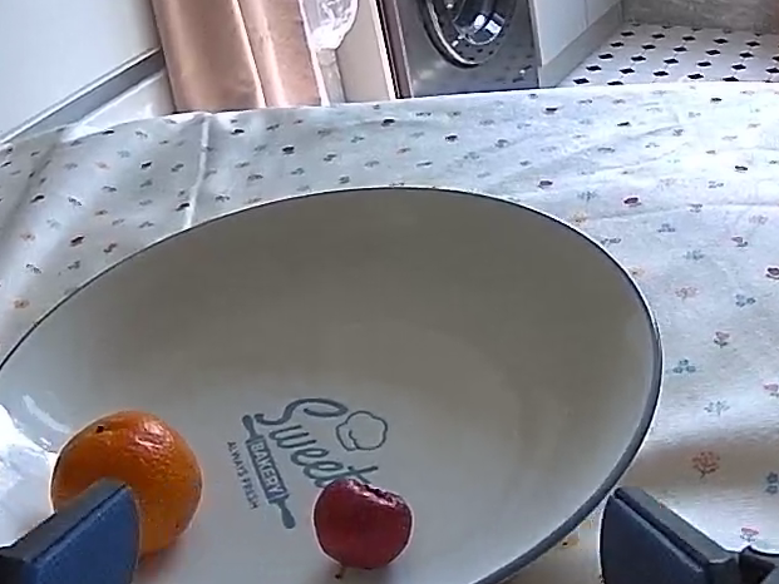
**Is the small red fruit at x=361, y=521 too wide for the jaws at an opening of 56 mm?**
no

**Determine whether the white plate at x=528, y=247 must move left or right to become horizontally centred in the image.**
left

**Hey, how would you shift the small red fruit at x=361, y=521 so it ends up where the white plate at x=528, y=247 is? Use the camera's left/right, up/down and forward/back. Answer in millimetres. Use signs: + is right and up and forward.**
[55, 72, 80]

